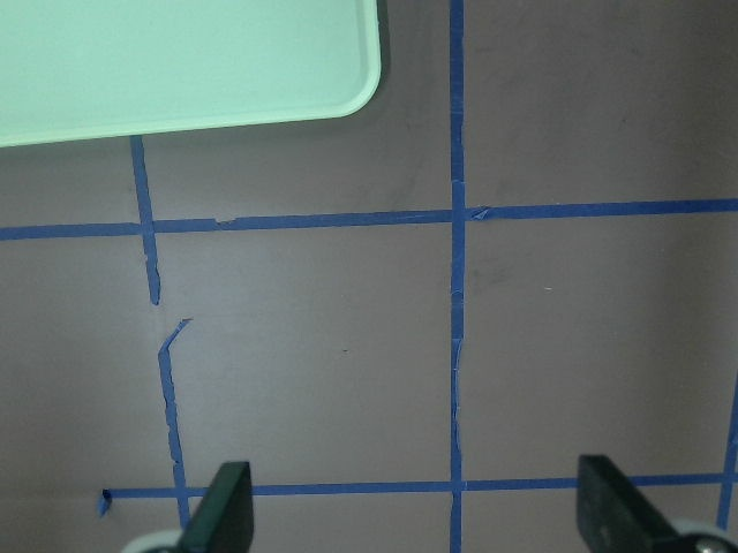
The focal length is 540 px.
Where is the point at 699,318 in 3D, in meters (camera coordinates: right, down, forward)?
(0.270, 0.033, 0.438)

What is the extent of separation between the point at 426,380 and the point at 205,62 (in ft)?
0.993

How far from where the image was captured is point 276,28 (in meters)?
0.383

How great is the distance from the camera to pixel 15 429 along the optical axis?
18.38 inches

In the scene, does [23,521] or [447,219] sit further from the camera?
[23,521]

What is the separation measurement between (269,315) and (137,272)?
11.0 cm

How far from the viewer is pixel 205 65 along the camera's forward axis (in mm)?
390

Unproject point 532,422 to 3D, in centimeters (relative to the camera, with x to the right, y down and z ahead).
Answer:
(14.0, 12.4, 46.2)

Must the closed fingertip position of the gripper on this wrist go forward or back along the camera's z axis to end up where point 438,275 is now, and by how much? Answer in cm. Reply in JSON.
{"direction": "forward", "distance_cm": 27.0}

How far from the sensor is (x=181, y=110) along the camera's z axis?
1.304ft

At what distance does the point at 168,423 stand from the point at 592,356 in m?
0.365

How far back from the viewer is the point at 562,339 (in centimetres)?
44.3

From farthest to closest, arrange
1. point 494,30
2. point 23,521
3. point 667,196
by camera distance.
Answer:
point 23,521
point 667,196
point 494,30

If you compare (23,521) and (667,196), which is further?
(23,521)

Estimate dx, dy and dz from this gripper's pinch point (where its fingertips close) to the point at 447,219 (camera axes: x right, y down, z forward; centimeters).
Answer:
(4.8, -10.4, 25.9)

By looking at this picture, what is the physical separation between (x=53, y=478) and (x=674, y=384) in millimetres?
550

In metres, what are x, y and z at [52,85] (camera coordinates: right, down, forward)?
(-0.235, -0.143, 0.394)

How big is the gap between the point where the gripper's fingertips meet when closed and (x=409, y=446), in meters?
0.322

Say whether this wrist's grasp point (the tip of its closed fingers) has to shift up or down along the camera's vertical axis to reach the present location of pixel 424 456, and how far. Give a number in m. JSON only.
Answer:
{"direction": "down", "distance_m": 0.099}

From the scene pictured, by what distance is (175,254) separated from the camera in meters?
0.427

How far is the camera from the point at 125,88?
394mm

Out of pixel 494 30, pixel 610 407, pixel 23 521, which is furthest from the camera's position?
pixel 23 521

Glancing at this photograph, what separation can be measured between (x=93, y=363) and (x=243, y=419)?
0.134m

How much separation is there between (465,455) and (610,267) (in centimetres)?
20.2

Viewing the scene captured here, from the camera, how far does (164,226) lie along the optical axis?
42.2cm

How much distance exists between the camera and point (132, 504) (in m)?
0.485

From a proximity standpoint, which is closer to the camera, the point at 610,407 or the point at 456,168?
the point at 456,168
